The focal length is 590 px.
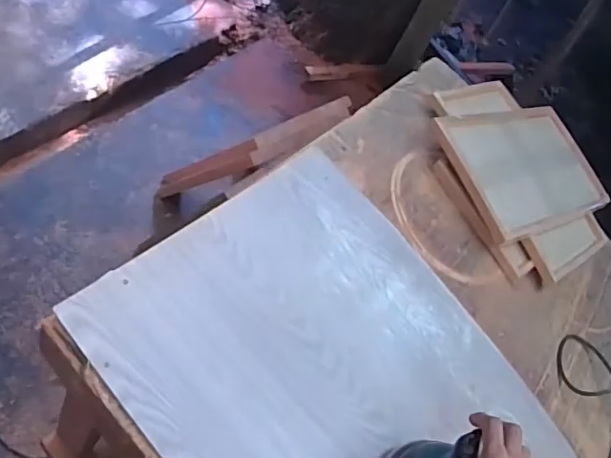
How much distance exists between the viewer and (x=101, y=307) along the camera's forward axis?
2.085 feet

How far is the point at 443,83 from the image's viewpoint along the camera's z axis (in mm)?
1212

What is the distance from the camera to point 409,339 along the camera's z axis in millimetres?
798

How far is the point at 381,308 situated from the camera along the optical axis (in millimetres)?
800

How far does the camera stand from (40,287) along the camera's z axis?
4.786ft

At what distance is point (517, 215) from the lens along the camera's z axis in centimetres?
95.7

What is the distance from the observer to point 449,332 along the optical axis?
0.84 meters

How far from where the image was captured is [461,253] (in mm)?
935
